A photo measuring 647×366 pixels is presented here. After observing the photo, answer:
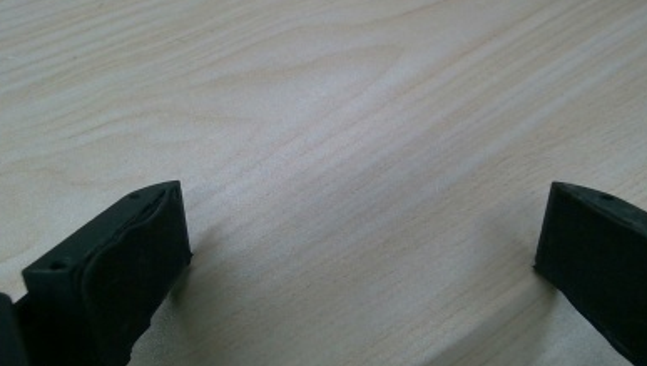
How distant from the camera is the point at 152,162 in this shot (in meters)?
0.112

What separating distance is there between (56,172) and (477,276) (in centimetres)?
12.6

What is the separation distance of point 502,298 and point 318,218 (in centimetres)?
5.2

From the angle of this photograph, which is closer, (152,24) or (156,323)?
(156,323)

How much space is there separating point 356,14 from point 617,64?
94 millimetres

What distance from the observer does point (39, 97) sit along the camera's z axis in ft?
0.407

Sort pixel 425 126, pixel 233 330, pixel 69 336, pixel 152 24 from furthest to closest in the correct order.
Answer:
pixel 152 24 > pixel 425 126 > pixel 233 330 > pixel 69 336

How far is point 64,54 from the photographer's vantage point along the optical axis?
13.2 centimetres

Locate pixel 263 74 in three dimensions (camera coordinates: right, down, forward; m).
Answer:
(-0.021, -0.038, 0.126)

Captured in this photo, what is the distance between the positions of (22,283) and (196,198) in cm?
4.9

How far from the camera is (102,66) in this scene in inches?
5.10

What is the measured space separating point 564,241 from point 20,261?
137 millimetres

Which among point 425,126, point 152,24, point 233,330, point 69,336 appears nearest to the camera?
point 69,336

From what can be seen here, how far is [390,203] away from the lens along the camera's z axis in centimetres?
10.4

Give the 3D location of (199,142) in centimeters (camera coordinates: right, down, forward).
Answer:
(-3.9, -1.3, 11.4)

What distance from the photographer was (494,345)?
0.286ft

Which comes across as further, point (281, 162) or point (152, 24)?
point (152, 24)

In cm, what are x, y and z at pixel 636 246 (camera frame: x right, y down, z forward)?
(5.4, 1.1, 6.2)

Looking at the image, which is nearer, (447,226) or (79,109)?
(447,226)

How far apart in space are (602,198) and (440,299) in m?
0.043

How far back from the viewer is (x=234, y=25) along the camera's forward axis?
13.6 centimetres

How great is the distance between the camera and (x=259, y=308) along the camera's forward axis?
0.304 feet

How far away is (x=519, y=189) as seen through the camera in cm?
10.4
